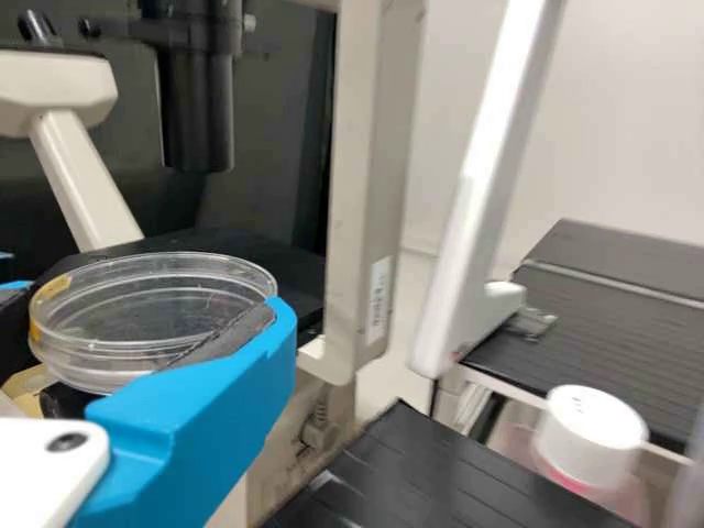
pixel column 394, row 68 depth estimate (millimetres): 242
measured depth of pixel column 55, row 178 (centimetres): 42.0
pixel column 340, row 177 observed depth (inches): 10.2
